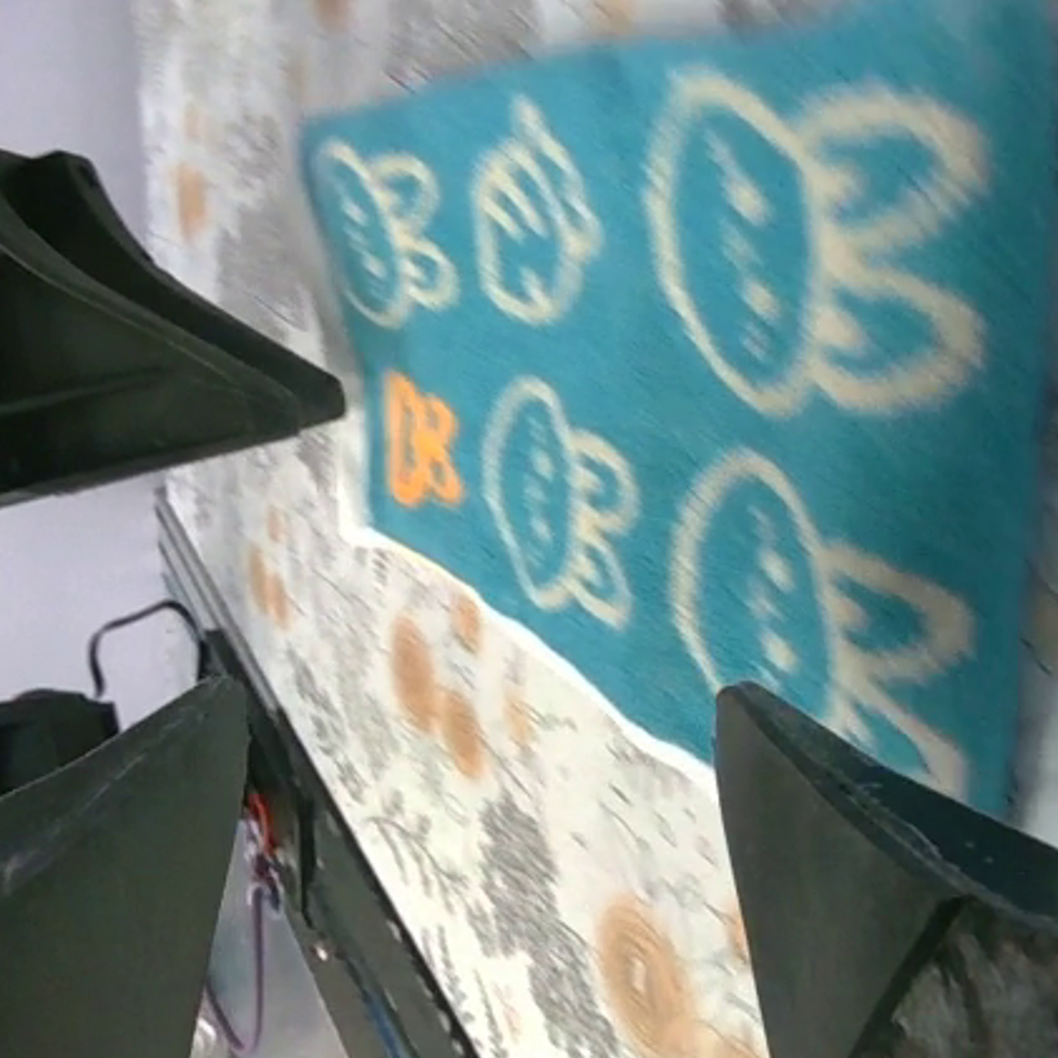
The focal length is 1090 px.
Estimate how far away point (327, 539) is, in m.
0.45
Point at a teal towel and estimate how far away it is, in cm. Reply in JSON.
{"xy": [692, 239], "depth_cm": 20.7}
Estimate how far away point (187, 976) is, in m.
0.12
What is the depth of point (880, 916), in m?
0.09
